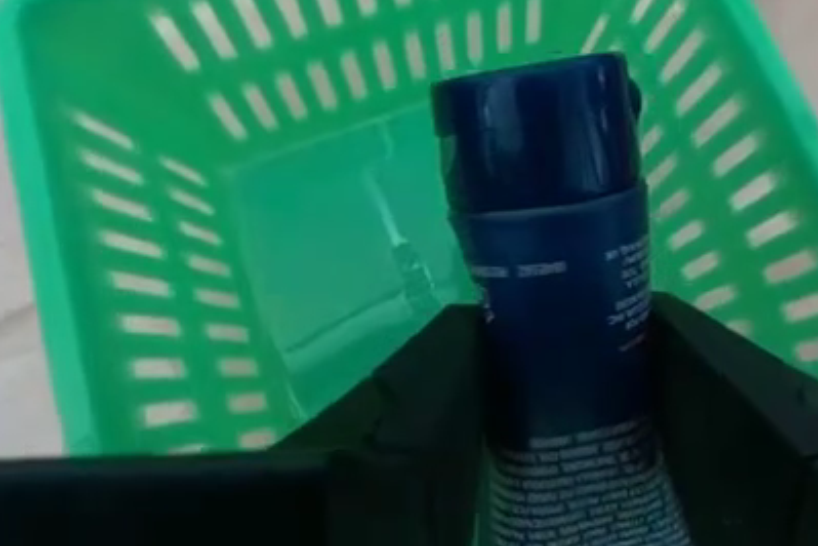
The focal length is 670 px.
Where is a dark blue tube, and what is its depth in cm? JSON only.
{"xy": [540, 120], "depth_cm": 8.0}
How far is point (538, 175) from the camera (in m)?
0.08
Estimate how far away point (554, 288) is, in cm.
8.3
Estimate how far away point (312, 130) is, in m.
0.15
